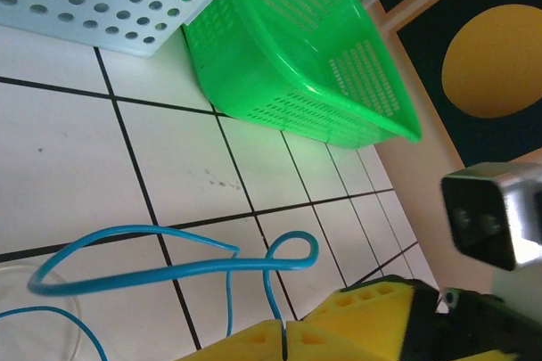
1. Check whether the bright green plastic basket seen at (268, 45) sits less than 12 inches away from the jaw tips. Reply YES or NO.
YES
